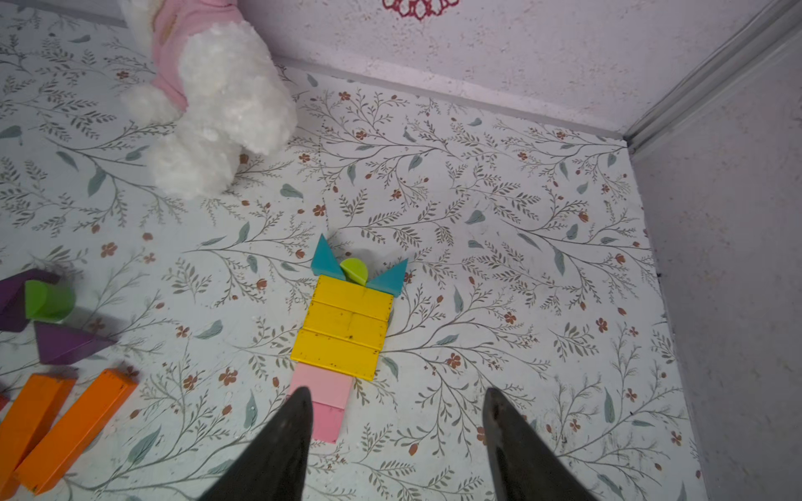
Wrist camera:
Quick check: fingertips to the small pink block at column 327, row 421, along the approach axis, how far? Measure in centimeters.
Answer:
11.3 centimeters
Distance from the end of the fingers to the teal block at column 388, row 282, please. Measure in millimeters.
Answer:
229 millimeters
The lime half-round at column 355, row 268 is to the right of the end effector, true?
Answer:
No
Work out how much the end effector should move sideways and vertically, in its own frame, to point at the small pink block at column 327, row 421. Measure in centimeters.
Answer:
7.1 centimeters to the left, 18.2 centimeters down
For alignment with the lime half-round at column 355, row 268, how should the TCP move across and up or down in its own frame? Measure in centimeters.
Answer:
5.1 centimeters to the left, 7.8 centimeters down
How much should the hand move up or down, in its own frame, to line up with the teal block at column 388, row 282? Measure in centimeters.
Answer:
9.2 centimeters down
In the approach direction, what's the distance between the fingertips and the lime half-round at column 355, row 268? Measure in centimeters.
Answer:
21.5 centimeters
